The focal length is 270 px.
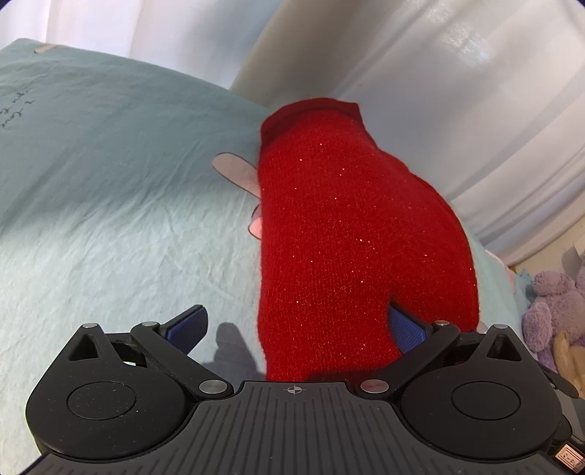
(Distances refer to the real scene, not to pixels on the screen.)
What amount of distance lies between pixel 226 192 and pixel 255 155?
7.3 centimetres

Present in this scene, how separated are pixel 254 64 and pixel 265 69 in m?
0.018

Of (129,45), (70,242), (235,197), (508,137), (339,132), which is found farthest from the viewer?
(508,137)

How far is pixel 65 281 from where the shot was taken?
133 millimetres

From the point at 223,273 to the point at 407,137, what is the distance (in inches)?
16.17

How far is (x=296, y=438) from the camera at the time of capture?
0.146ft

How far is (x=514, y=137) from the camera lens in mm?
376

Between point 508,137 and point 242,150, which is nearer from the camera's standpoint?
point 242,150

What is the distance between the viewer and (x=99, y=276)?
0.148 meters

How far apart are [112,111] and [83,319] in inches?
8.85

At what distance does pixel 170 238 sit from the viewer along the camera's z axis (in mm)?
192

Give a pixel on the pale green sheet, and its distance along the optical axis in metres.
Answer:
(110, 205), 0.178 metres

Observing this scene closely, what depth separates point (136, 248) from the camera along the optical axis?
173 millimetres

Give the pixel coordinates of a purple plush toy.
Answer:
(556, 311)

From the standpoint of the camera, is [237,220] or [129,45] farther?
[129,45]

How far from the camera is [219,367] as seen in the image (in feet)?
0.519

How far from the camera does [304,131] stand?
219mm

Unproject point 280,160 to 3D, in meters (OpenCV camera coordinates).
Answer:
(-0.010, -0.064, 0.206)

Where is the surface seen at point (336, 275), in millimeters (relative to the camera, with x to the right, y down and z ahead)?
(21, 16, 133)

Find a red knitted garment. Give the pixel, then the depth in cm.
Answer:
[351,234], 14.6 cm
